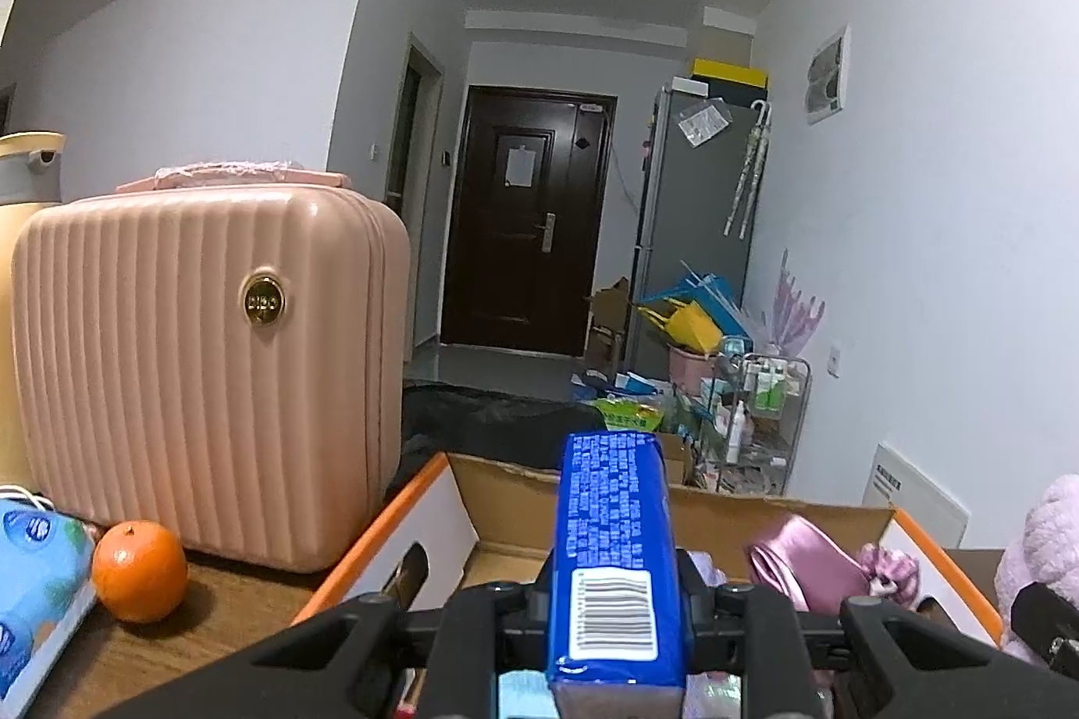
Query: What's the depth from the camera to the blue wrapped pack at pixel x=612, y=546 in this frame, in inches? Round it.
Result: 5in.
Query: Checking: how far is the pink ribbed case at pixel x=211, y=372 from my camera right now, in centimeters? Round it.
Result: 27cm.
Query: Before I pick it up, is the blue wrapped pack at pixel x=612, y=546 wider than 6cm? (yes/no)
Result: No.
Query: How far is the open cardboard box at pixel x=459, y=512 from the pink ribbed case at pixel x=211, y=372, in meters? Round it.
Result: 0.19m.
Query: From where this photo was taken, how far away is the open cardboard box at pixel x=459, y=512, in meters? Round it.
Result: 0.38m.
